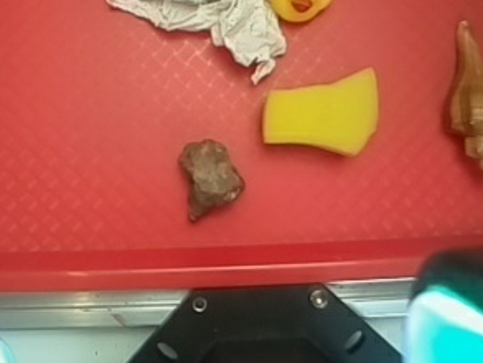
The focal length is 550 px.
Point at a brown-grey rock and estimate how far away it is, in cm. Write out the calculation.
Position in the image: (210, 177)
Edge pixels: (204, 139), (219, 209)
Size in the image = √((219 - 204)² + (209 - 139)²) = 72 px
Actual size ≈ 3.7 cm
Distance = focal length · actual size / size in the image = 550 · 3.7 / 72 = 28.3 cm
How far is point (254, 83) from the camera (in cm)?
30.2
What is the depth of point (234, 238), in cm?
29.7
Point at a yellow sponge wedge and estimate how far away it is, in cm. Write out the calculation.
Position in the image: (322, 114)
Edge pixels: (262, 112), (378, 112)
Size in the image = 378 - 262 = 116 px
Actual size ≈ 6.4 cm
Distance = focal length · actual size / size in the image = 550 · 6.4 / 116 = 30.3 cm
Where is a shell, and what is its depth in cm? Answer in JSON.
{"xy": [482, 108], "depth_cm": 28.1}
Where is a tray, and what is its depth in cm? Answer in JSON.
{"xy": [12, 149], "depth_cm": 30.0}
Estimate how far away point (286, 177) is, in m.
0.301
